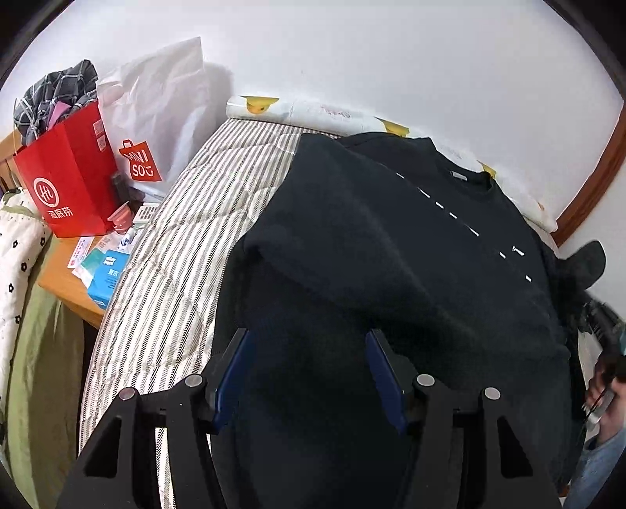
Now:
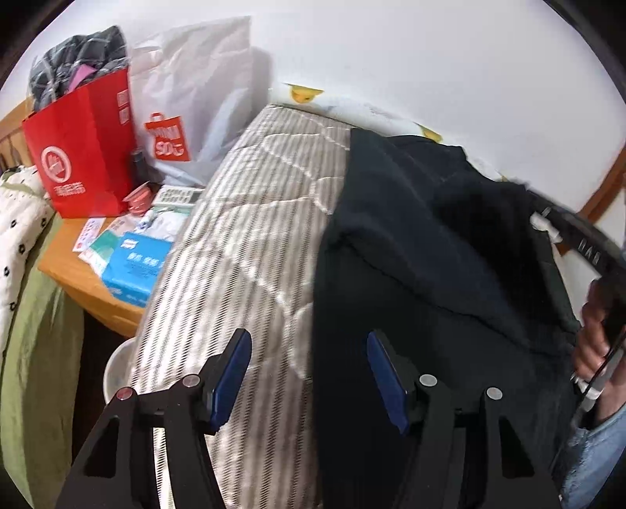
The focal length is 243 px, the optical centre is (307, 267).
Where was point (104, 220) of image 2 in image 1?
[93, 239]
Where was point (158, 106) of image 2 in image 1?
[127, 133]
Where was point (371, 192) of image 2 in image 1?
[295, 201]
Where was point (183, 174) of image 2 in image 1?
[158, 192]
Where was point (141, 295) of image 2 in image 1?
hidden
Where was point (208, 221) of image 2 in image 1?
[152, 242]
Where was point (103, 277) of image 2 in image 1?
[88, 291]
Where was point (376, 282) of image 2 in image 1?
[283, 292]
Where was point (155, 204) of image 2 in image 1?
[135, 222]
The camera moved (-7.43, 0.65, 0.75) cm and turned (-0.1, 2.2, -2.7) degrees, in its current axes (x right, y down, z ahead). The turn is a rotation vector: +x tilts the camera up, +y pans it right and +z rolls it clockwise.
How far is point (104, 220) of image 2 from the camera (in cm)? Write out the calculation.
Same point in image 1: (93, 239)
Lens distortion: too large to triangulate
Depth: about 33.1 cm
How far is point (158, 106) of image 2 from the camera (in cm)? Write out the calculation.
Same point in image 1: (127, 133)
Lens distortion: too large to triangulate
Depth: about 25.0 cm
